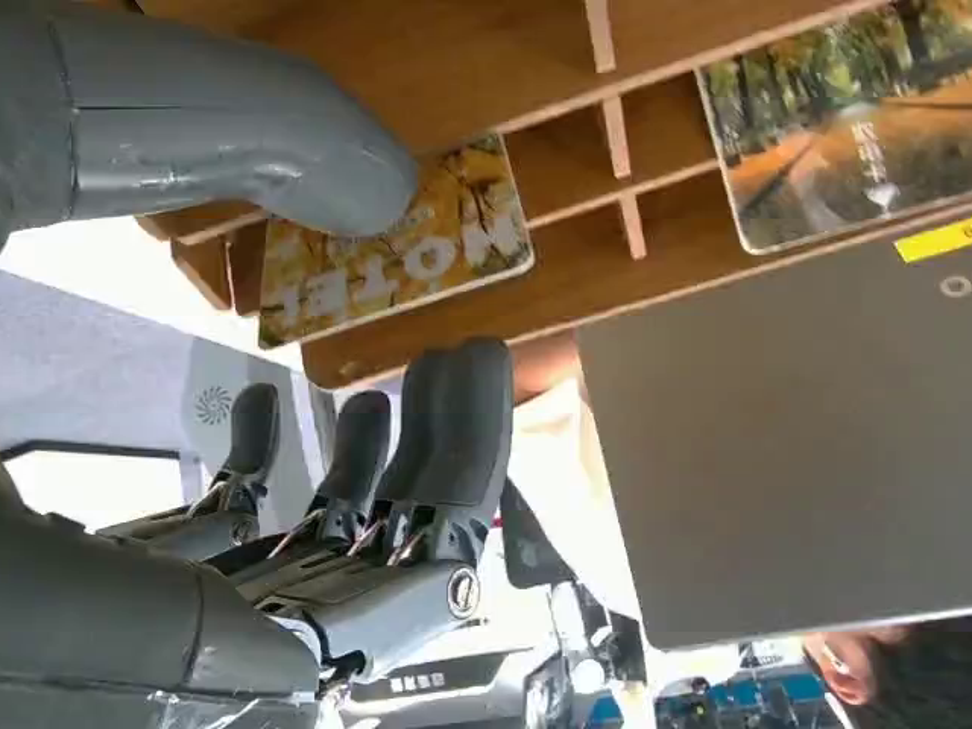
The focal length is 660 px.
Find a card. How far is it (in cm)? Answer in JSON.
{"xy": [337, 281], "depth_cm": 12.3}
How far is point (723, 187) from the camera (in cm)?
16.1
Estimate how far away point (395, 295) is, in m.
0.12
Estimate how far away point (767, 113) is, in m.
0.13
